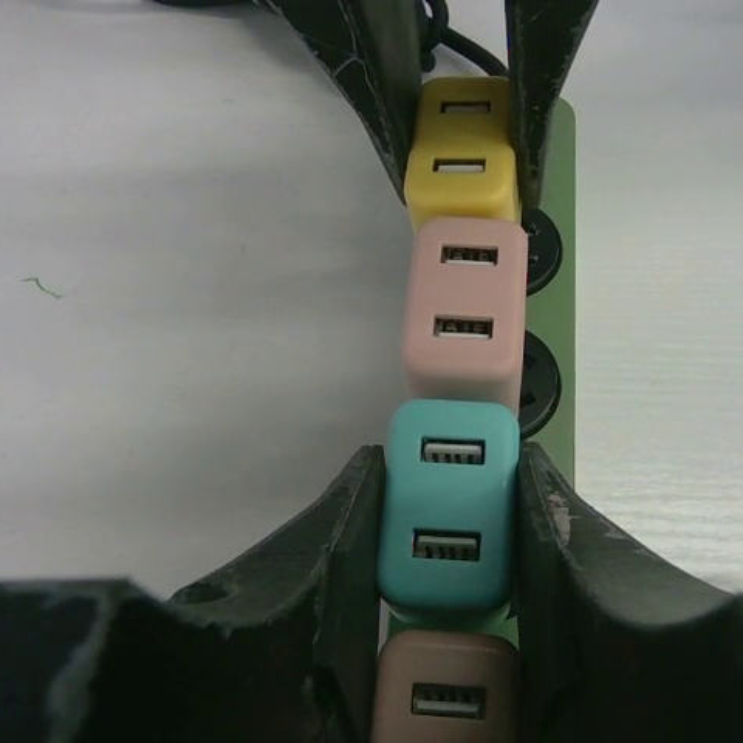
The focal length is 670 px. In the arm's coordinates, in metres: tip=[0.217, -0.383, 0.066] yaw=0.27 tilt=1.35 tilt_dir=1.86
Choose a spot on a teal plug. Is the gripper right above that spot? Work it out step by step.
Teal plug: at (455, 440)
Where the gripper would land: (450, 457)
Error right in the picture ≈ 0.003 m
Error up in the picture ≈ -0.004 m
Picture right, in the arm's axes = (cos(yaw), sin(yaw)) = (cos(0.27), sin(0.27)) = (0.964, 0.267)
Picture up, in the arm's axes = (-sin(yaw), cos(yaw)) = (-0.267, 0.964)
Move = error right · picture right + error up · picture up = 0.003 · (0.964, 0.267) + (-0.004) · (-0.267, 0.964) = (0.004, -0.003) m
Goal = tip + move = (0.217, -0.383) + (0.004, -0.003) = (0.221, -0.386) m
Distance to move = √(0.004² + (-0.003)²) = 0.005 m
Lined up (within 0.02 m)? 0.005 < 0.02, so yes
